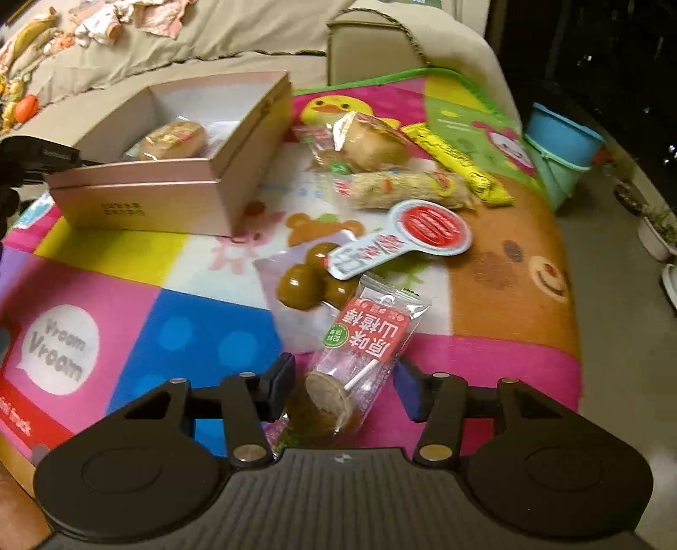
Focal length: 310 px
Question: How far apart are the hawthorn lollipop packet at (364, 351) and the point at (318, 386) in real space, point to point in millimeters? A rough figure will do. Digits only.
Answer: 28

Question: For the log: distance between the point at (355, 274) and the point at (177, 367) in millimeters? A rough figure will do. Digits only.
Answer: 116

Question: closer to camera: the point at (318, 386) or the point at (355, 274)?
Answer: point at (318, 386)

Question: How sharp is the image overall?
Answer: Somewhat soft, but objects are recognisable

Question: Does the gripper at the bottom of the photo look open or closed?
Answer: Open, jaws apart around a packet

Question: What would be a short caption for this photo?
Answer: Robot gripper over snacks on a colourful cloth

Question: How far off is the hawthorn lollipop packet at (364, 351) from whoever took this picture in millimeters? A rough figure will do. Digits only.
Answer: 150

